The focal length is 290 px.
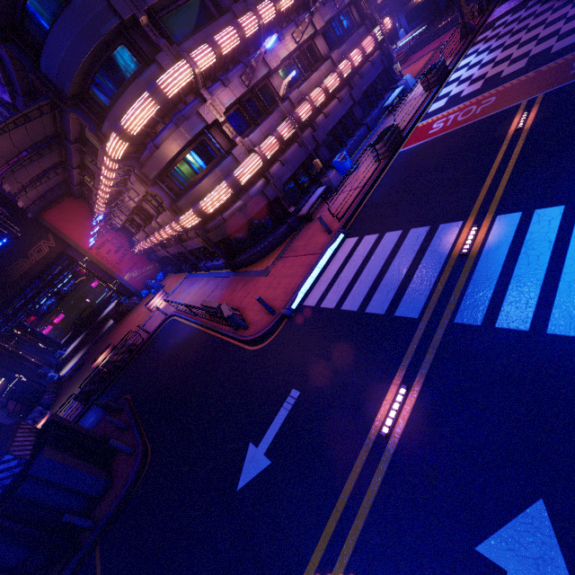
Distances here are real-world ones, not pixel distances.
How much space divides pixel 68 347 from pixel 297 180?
4840 cm

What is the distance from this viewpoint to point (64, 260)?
112 ft

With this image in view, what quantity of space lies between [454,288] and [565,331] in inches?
95.8

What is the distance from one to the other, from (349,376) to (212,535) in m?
5.14

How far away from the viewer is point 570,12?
13.9 meters

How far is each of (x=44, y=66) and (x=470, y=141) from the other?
18484 millimetres

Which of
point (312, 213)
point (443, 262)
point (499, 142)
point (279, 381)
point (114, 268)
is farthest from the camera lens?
point (114, 268)

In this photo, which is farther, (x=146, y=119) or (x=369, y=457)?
(x=146, y=119)

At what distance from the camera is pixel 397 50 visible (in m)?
39.5

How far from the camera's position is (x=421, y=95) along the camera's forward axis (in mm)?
17953

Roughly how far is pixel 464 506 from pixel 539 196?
780cm

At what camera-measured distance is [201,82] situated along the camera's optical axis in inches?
521

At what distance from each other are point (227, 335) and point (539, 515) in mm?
11689

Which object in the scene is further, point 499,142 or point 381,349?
point 499,142

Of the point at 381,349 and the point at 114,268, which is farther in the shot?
the point at 114,268

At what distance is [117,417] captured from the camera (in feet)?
49.8

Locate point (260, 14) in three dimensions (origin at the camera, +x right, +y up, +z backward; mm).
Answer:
(-1332, 13700, -14445)

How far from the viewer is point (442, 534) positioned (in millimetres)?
4520

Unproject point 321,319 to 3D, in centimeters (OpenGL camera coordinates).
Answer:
(119, -112, -1013)

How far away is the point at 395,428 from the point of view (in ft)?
19.8

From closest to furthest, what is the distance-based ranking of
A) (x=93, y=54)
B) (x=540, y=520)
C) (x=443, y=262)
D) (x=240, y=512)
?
1. (x=540, y=520)
2. (x=240, y=512)
3. (x=443, y=262)
4. (x=93, y=54)

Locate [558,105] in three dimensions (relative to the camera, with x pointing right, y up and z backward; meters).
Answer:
(9.22, 6.19, -9.79)

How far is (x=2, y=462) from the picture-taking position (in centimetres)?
984
